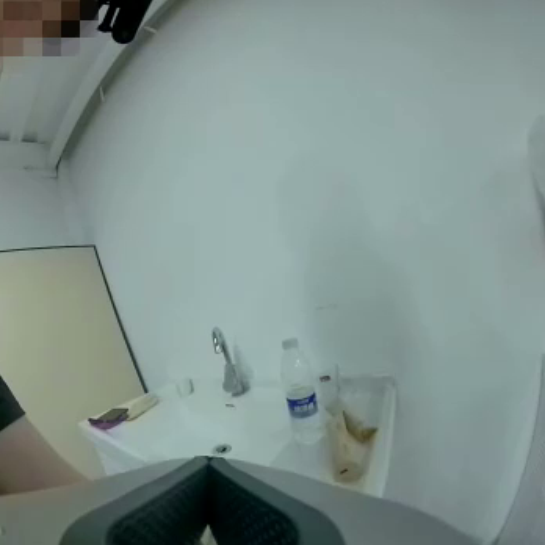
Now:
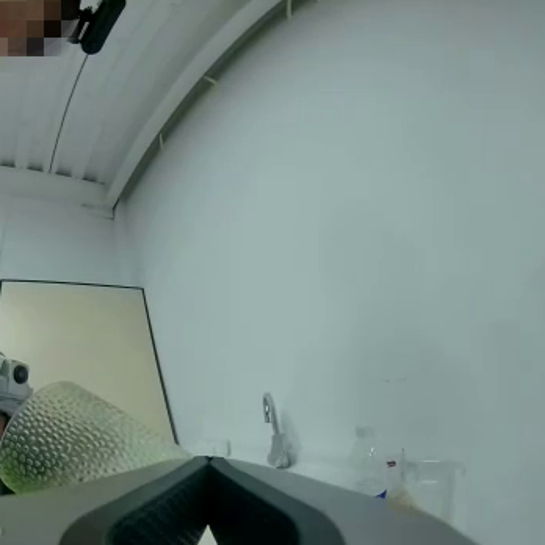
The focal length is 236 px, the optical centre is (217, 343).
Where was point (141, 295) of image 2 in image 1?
[94, 252]
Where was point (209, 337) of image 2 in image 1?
[161, 285]
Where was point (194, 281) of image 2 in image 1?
[143, 232]
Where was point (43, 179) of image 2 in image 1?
out of view
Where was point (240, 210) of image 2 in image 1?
[182, 159]
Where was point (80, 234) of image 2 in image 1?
[24, 198]
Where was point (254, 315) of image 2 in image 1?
[200, 259]
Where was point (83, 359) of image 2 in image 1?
[44, 322]
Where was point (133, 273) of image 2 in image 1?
[83, 231]
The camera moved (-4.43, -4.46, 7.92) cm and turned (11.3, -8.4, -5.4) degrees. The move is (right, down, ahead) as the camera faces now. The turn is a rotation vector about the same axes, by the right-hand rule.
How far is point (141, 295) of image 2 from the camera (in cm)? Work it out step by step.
Match in image 1: (94, 252)
Lens distortion: too large to triangulate
Estimated depth ≈ 159.8 cm
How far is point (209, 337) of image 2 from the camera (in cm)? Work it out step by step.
Match in image 1: (161, 285)
Lens distortion: small
With the camera's turn undone = (161, 285) rotated by (-11.3, 8.4, 5.4) degrees = (201, 330)
Shift in x = 201 − 209 = -8 px, too small to triangulate
Estimated depth ≈ 109.5 cm
